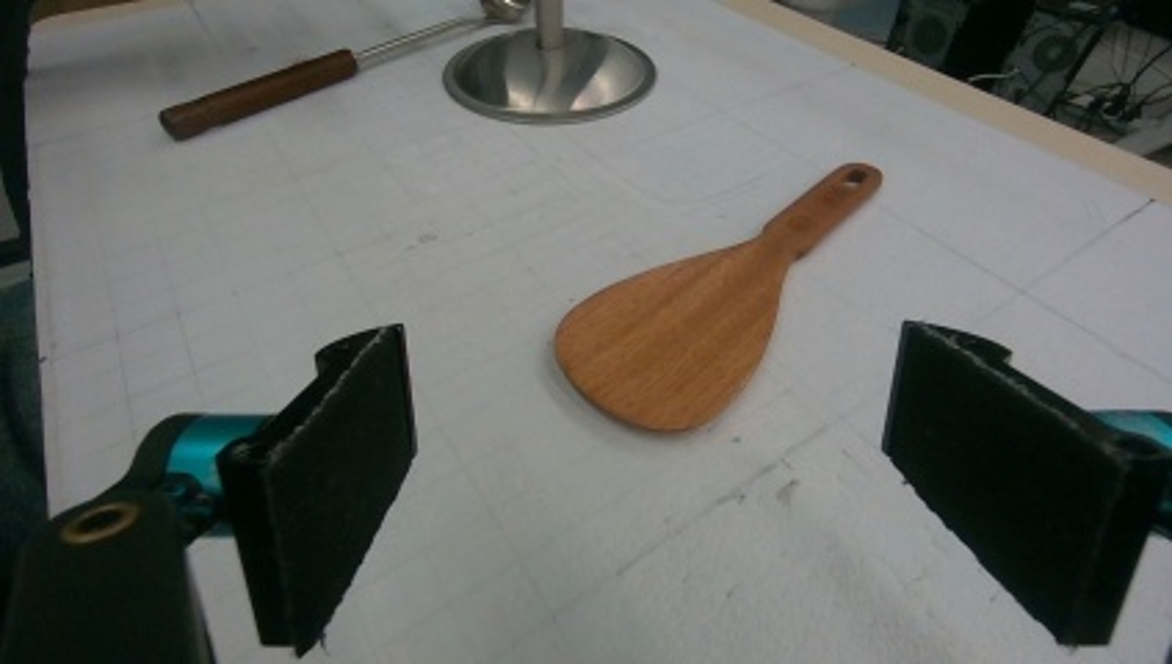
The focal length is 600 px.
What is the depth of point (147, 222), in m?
0.30
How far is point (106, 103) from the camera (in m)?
0.39
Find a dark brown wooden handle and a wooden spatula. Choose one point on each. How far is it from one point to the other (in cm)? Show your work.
Dark brown wooden handle: at (250, 98), depth ≈ 37.3 cm
Wooden spatula: at (662, 341), depth ≈ 24.0 cm
Offset in the image plane ≈ 28.3 cm
Depth offset = 37.3 - 24.0 = 13.3 cm
Total distance = sqrt(offset in the image plane^2 + depth offset^2) = sqrt(28.3^2 + 13.3^2) = 31.3 cm
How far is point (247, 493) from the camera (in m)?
0.06
